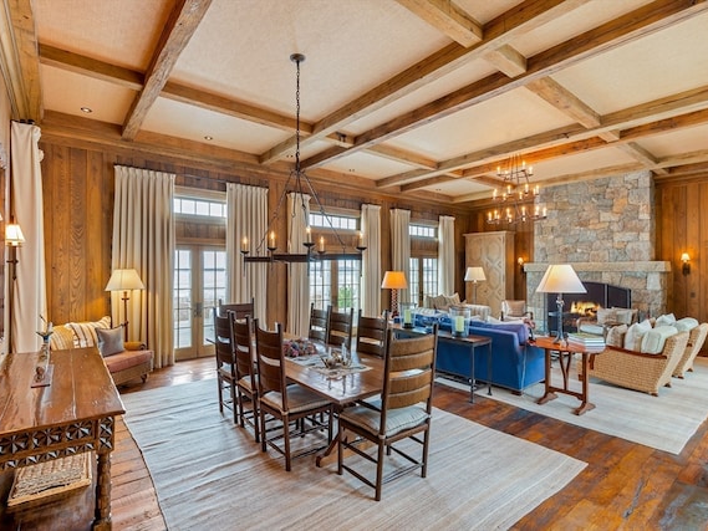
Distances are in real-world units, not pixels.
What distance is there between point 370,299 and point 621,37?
6.24m

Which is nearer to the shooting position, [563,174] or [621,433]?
[621,433]

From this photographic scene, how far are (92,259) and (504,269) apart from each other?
28.9 ft

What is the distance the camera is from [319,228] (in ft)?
25.7

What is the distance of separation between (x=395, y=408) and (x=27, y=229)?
4405 millimetres

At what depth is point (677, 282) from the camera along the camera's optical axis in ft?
26.1

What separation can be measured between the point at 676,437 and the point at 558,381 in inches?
65.6

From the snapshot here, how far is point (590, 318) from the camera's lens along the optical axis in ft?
25.7

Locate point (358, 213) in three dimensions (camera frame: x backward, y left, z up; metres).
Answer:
(-8.34, -0.10, 1.14)

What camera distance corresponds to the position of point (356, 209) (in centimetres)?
834

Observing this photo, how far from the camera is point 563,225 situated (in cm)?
872

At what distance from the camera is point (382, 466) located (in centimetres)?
268

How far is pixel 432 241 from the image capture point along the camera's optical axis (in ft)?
33.4

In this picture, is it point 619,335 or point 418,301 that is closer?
point 619,335

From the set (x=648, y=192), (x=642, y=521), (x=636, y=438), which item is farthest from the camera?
(x=648, y=192)

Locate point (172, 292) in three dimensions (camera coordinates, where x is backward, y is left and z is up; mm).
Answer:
(-5727, 2793, -420)

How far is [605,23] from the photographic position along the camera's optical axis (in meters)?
2.94

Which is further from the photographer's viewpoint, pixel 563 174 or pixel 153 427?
pixel 563 174

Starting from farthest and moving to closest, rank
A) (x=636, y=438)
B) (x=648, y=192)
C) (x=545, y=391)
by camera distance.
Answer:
(x=648, y=192)
(x=545, y=391)
(x=636, y=438)

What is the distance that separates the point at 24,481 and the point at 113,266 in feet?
10.8

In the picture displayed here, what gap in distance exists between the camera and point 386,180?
26.7ft

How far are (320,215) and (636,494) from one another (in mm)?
6405

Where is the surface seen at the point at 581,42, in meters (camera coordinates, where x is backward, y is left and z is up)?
(-3.09, -1.80, 1.77)
